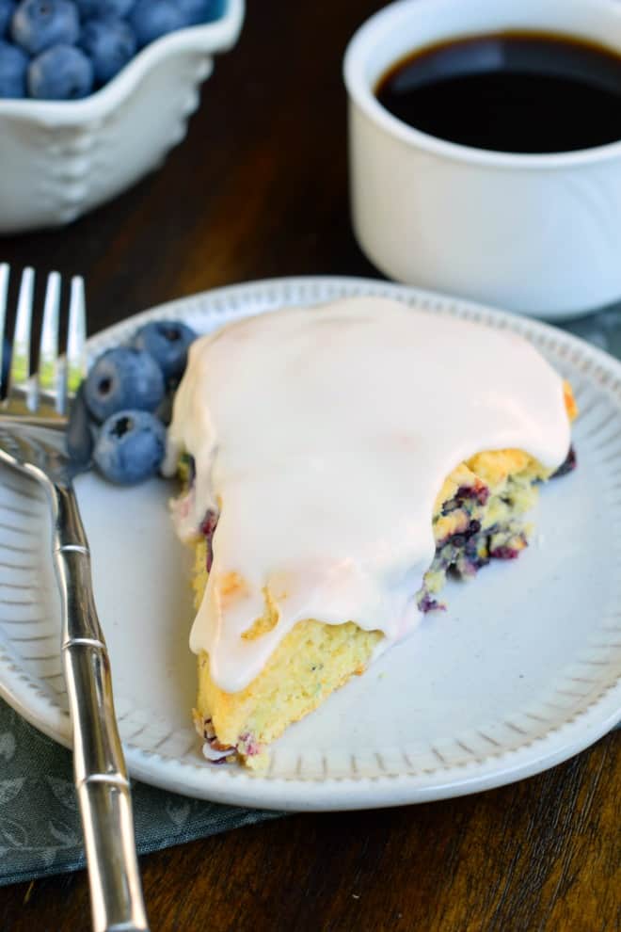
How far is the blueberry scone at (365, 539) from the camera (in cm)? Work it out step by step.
Edges: (257, 315), (257, 768)
True size: about 10.0 cm
Size in the image = 768 - 315 = 453 px
Focal length: about 2240 px
Depth = focal length * true size / size in the image = 2240 * 10.0 / 453 = 49.4 cm
